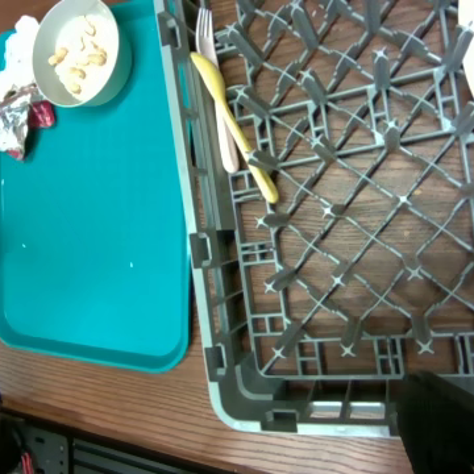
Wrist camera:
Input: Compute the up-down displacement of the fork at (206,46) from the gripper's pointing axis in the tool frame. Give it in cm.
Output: Up 6.6 centimetres.
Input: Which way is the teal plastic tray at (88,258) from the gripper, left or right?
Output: Left.
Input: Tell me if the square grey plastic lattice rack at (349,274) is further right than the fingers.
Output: Yes.
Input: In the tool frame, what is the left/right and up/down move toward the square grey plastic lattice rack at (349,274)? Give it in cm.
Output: Right 13.7 centimetres, then down 12.4 centimetres.
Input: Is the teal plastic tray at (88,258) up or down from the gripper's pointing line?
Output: Down.
